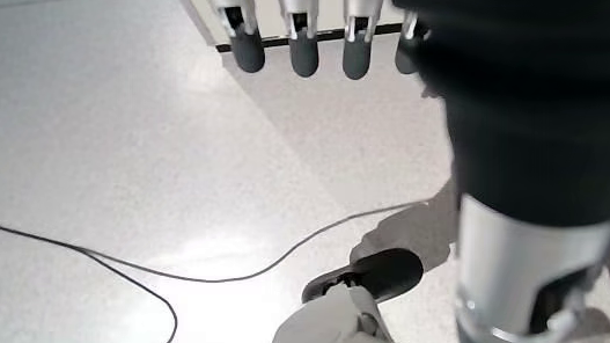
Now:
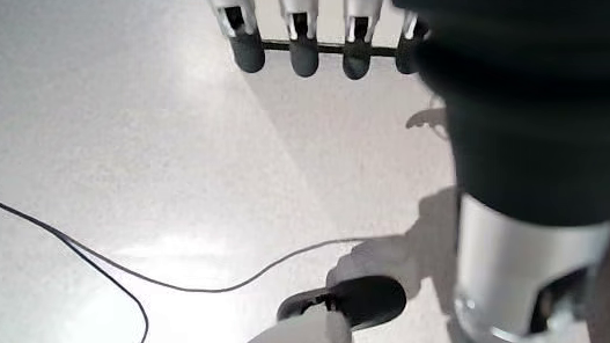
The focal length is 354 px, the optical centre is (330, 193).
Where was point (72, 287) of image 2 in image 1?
[110, 301]
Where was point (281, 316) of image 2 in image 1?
[306, 299]
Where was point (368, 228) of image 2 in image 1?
[377, 206]
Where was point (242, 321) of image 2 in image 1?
[270, 311]
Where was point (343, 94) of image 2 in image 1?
[336, 82]
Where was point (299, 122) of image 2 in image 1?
[295, 114]
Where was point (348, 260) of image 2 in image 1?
[363, 238]
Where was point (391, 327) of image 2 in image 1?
[412, 295]
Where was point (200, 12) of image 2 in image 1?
[185, 24]
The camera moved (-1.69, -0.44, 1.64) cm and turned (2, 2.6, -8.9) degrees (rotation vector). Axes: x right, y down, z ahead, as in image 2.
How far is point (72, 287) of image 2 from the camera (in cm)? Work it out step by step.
Same point in image 1: (110, 301)
Lens distortion: small
With the camera's turn undone = (110, 301) rotated by (-2, -2.6, 8.9) degrees = (69, 280)
Parallax in y = 280 - 287 = -7 px, too small to triangulate
Depth by eye: about 50.8 cm
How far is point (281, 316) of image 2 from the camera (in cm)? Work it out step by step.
Same point in image 1: (306, 299)
Lens distortion: small
With the camera's turn undone = (306, 299) rotated by (-2, -2.6, 8.9) degrees = (272, 307)
Parallax in x = 272 - 281 = -9 px, too small to triangulate
Depth by eye: about 49.9 cm
